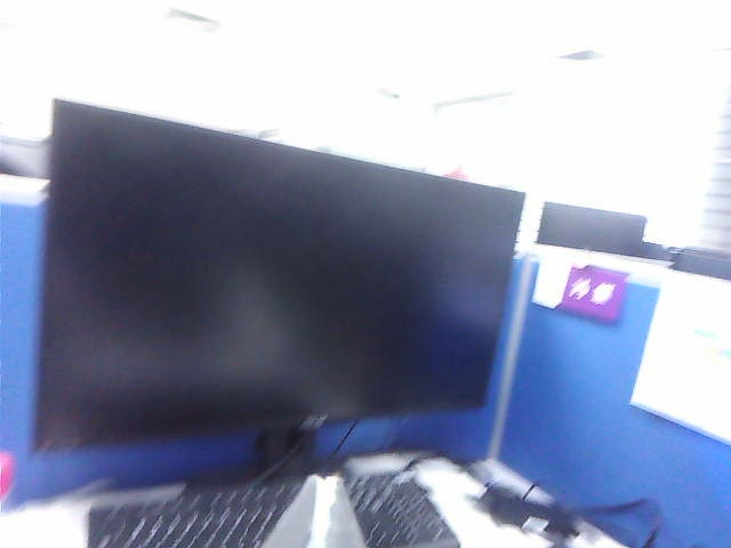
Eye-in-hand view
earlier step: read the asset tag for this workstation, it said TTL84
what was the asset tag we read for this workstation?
the asset tag was TTL84.
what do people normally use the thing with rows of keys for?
typing on a computer
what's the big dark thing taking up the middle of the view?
a black monitor
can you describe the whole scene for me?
it's a blurry, overexposed view of an office desk with blue partition walls around it. a large monitor with a dark screen stands over a black keyboard, with some cables on the desk to the right. papers and a purple card with white markings are on the right partition.
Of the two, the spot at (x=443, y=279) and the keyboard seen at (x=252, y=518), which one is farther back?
The spot at (x=443, y=279).
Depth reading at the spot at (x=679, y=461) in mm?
Looks like 776 millimeters.
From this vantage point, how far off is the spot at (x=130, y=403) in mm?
Looks like 553 millimeters.
